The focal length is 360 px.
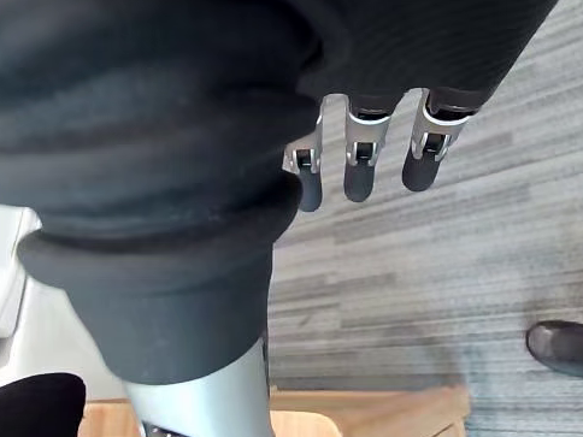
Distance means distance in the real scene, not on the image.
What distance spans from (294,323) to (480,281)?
0.328 meters

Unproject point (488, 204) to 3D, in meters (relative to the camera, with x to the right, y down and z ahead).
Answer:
(0.302, -0.022, 0.542)

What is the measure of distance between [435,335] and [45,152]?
1.917 feet

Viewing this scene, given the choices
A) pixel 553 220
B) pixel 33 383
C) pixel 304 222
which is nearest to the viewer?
pixel 33 383

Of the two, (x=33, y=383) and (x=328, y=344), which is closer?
(x=33, y=383)

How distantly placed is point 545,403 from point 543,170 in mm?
321

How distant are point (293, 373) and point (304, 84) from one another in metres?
0.657

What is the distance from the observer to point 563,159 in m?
0.502

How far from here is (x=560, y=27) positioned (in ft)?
1.787

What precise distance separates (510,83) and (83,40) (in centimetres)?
67.3

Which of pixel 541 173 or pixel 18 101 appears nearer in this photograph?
pixel 18 101

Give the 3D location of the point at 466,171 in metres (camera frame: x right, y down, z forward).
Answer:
(0.282, -0.075, 0.570)

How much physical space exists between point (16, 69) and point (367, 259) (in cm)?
61.4

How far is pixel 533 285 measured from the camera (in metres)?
0.493

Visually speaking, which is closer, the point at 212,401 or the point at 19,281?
the point at 212,401

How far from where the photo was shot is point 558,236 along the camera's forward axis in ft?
1.599

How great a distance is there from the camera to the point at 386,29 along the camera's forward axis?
65mm

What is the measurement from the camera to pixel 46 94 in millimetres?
44

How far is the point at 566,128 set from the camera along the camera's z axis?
1.666 feet

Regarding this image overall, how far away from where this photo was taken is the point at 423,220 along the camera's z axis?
59.0cm

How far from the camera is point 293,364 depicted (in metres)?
0.657

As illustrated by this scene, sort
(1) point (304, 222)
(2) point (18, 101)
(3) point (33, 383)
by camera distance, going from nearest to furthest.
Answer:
1. (2) point (18, 101)
2. (3) point (33, 383)
3. (1) point (304, 222)

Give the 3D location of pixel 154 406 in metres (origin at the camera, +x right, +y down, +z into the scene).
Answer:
(-0.023, 0.032, 0.064)
